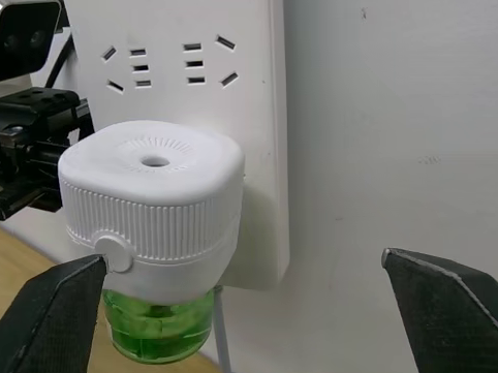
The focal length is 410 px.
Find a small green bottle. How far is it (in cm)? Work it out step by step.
Pixel: (151, 334)
Edges: (110, 328), (211, 327)
Apparent size = √((211 - 110)² + (328 - 327)²) = 101 px
True size ≈ 4.3 cm
Depth = focal length · true size / apparent size = 410 · 4.3 / 101 = 17.5 cm
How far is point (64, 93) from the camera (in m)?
0.215
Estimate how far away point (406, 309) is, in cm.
9.4
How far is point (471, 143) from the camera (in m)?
0.158
